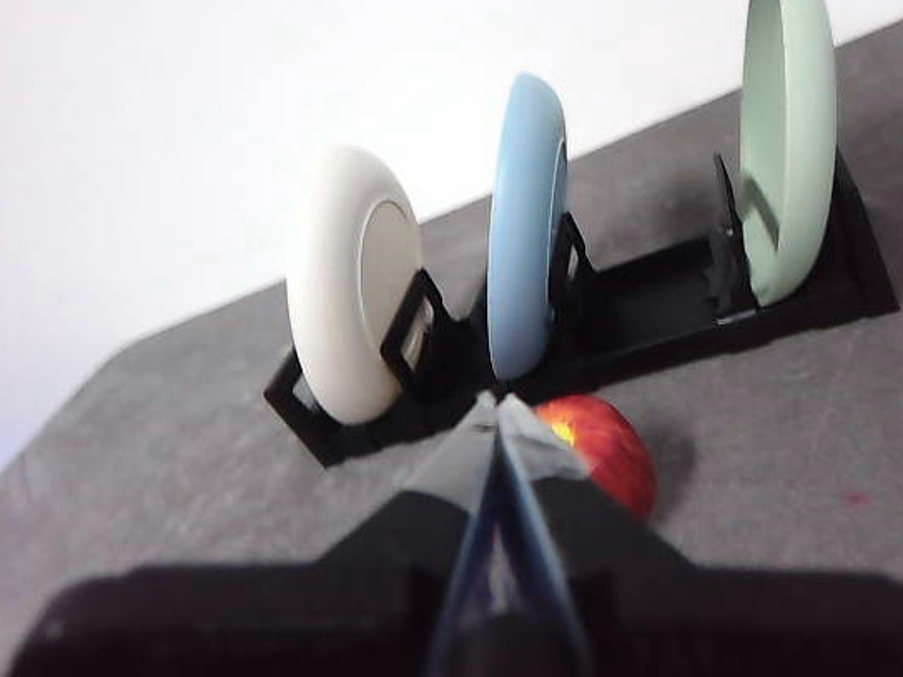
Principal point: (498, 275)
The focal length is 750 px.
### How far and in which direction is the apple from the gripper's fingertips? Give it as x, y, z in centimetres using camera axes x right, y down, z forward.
(4.9, 5.5, 20.8)

